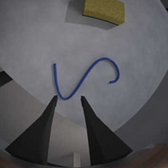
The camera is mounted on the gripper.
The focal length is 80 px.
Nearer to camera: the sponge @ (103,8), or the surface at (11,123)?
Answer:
sponge @ (103,8)
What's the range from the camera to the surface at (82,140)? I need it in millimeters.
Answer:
1695
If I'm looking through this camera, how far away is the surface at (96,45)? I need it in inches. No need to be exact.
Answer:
8
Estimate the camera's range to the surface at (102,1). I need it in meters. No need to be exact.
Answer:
0.12
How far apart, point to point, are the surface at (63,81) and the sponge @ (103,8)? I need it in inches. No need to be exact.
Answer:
8
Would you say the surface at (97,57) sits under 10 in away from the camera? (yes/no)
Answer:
Yes
